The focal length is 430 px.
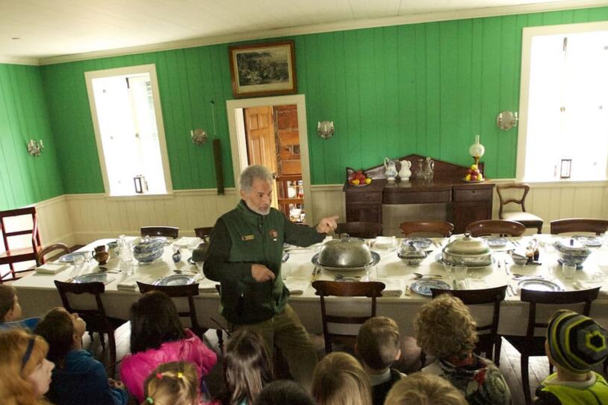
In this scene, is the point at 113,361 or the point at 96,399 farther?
the point at 113,361

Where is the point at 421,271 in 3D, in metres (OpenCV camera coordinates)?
(0.91, 0.55, 3.34)

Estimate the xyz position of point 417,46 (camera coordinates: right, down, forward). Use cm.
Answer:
(161, -220, 621)

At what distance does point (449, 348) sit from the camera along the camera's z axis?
5.96 ft

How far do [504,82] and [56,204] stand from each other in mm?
7470

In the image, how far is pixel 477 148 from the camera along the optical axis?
6060 millimetres

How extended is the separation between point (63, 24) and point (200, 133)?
2468mm

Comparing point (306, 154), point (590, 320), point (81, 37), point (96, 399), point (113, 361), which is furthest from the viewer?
point (306, 154)

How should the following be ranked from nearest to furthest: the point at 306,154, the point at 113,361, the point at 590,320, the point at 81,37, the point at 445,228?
the point at 590,320, the point at 113,361, the point at 445,228, the point at 81,37, the point at 306,154

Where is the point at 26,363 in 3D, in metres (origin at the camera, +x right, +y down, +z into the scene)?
(-0.88, 0.51, 1.30)

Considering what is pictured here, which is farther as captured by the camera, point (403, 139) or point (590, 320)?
point (403, 139)

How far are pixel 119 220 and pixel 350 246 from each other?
558cm

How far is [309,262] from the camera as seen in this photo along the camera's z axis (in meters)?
3.71

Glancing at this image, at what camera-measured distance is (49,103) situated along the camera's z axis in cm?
732

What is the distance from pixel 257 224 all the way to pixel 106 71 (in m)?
5.66

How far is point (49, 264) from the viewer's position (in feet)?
13.2

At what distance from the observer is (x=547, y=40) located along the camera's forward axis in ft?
20.1

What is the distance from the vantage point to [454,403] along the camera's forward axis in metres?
1.23

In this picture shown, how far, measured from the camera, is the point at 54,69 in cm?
716

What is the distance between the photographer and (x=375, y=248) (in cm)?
396

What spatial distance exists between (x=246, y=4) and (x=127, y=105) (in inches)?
142

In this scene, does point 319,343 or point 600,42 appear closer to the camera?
point 319,343

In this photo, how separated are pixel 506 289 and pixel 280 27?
192 inches
